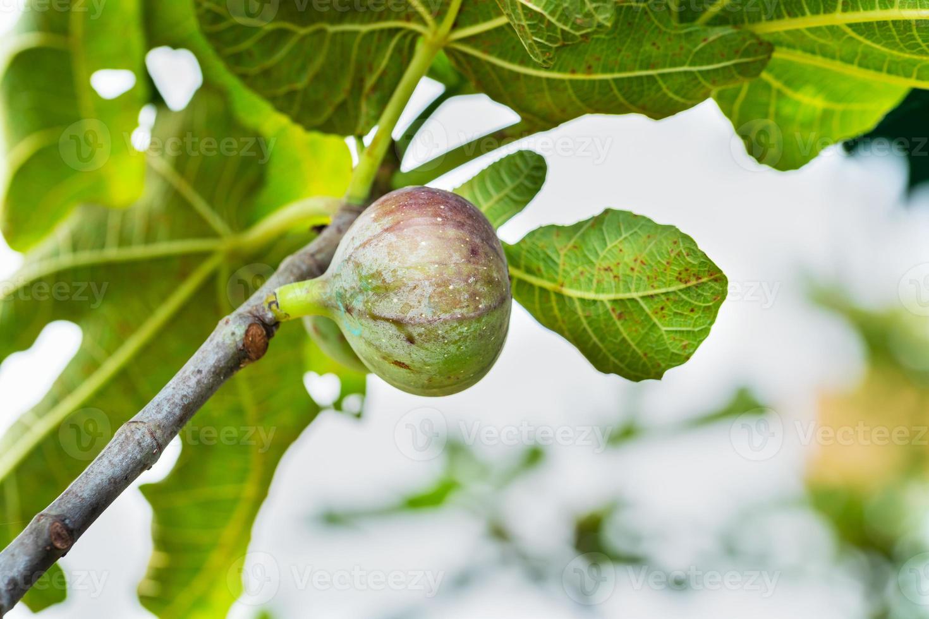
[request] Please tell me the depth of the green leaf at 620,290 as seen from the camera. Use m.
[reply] 0.320 m
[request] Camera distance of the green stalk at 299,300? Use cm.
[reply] 28.7 cm
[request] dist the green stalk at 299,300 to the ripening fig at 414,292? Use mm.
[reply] 30 mm
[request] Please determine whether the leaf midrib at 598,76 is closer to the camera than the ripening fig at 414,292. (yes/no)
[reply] no
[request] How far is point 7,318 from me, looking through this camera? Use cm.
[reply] 40.5 cm
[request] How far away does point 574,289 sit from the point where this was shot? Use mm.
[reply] 326 mm
